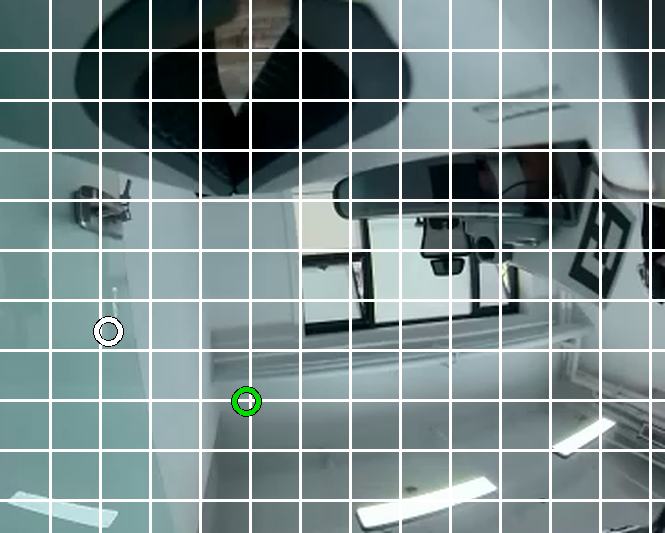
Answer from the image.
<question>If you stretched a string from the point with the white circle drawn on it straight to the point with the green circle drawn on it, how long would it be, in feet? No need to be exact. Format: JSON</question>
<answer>{"value_ft": 8}</answer>
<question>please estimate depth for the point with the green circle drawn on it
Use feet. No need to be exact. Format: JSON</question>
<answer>{"value_ft": 8}</answer>
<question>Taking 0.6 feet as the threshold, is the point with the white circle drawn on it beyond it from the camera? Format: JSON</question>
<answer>{"value": true}</answer>
